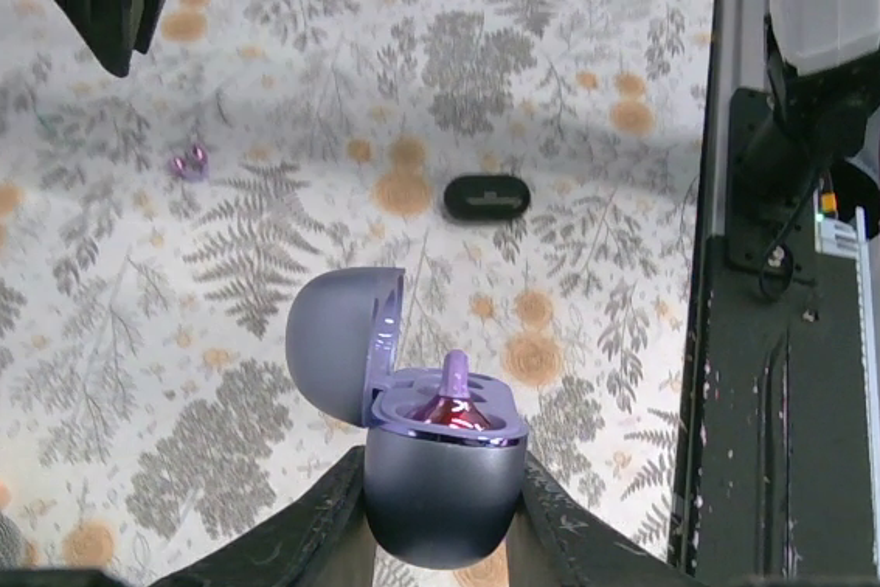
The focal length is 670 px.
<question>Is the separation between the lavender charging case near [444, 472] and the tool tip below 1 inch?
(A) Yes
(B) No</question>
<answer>(B)</answer>
